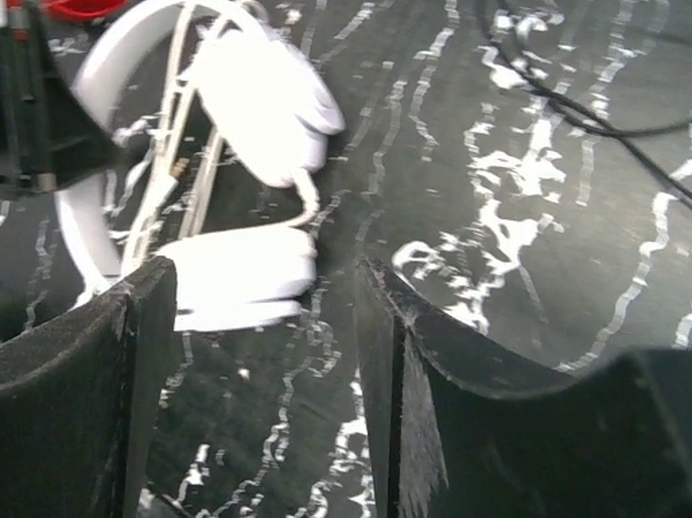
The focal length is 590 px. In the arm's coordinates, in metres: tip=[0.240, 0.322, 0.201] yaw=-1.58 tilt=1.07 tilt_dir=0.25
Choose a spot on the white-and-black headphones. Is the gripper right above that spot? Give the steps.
White-and-black headphones: at (245, 268)
Going straight down, the gripper lands at: (417, 275)
Error right in the image: about -0.068 m
Error up in the image: about 0.004 m
Image right, in the arm's axes = (cos(yaw), sin(yaw)) = (cos(-1.58), sin(-1.58)) = (-0.009, -1.000)
Image up, in the arm's axes = (-sin(yaw), cos(yaw)) = (1.000, -0.009)
Move = error right * image right + error up * image up = -0.068 * (-0.009, -1.000) + 0.004 * (1.000, -0.009) = (0.005, 0.068) m
Target = tip + move = (0.240, 0.322) + (0.005, 0.068) = (0.245, 0.390) m
Distance to move = sqrt(0.005^2 + 0.068^2) = 0.068 m
Lined up (within 0.02 m)? 0.068 >= 0.02, so no
